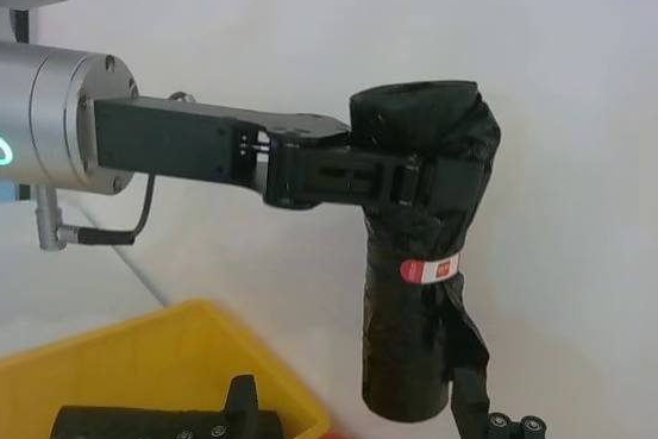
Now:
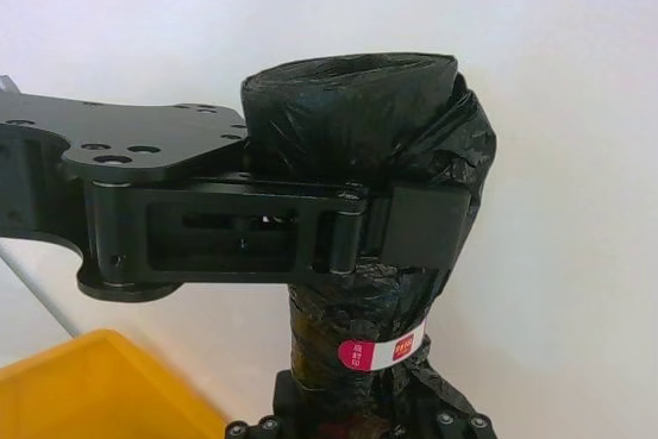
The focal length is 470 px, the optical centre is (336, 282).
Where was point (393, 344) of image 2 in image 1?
[436, 264]
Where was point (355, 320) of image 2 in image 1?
[412, 242]
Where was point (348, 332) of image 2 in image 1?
[407, 254]
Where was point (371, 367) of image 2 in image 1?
[421, 280]
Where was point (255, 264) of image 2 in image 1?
[357, 200]
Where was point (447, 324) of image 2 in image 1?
[482, 287]
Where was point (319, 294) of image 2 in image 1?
[392, 227]
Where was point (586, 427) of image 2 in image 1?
[587, 367]
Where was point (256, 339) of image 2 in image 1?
[326, 305]
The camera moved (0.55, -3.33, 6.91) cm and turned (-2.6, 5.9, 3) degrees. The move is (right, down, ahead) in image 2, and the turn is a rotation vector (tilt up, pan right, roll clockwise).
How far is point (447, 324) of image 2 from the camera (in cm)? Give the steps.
In image 1: (482, 287)
Lens distortion: small
Corrected for the turn = (482, 287) rotated by (2.6, -5.9, -3) degrees = (430, 260)
Disparity in y = 260 - 324 = -64 px
Pixels from centre = 260 - 282 = -22 px
Depth = (focal length * move down - pixels from centre * move ahead) / disparity = (470 * (-3.33) - (-22) * 6.91) / (-64) = (-1565.1 - (-152.02)) / (-64) = -1413.08 / (-64) = 22.1 cm
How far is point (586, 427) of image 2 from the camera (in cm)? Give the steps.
In image 1: (587, 367)
Lens distortion: small
Corrected for the turn = (587, 367) rotated by (2.6, -5.9, -3) degrees = (530, 330)
Disparity in y = 330 - 427 = -97 px
Pixels from centre = 330 - 282 = 48 px
Depth = (focal length * move down - pixels from centre * move ahead) / disparity = (470 * (-3.33) - 48 * 6.91) / (-97) = (-1565.1 - 331.68) / (-97) = -1896.78 / (-97) = 19.6 cm
